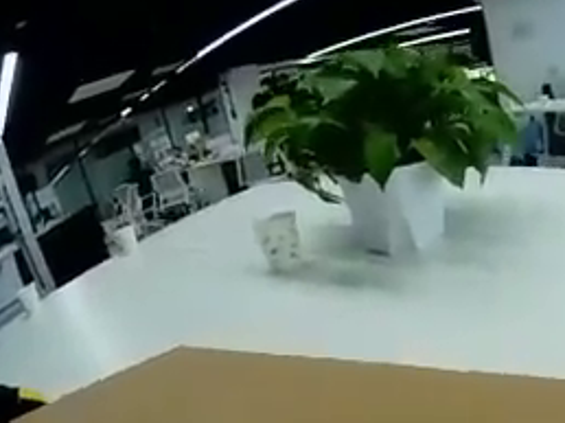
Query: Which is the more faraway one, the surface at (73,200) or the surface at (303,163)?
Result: The surface at (73,200).
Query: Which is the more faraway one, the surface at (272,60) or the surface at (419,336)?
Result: The surface at (272,60).
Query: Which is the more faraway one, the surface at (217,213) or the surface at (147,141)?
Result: The surface at (147,141).
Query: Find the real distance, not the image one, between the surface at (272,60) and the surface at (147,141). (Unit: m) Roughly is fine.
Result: 2.0 meters.
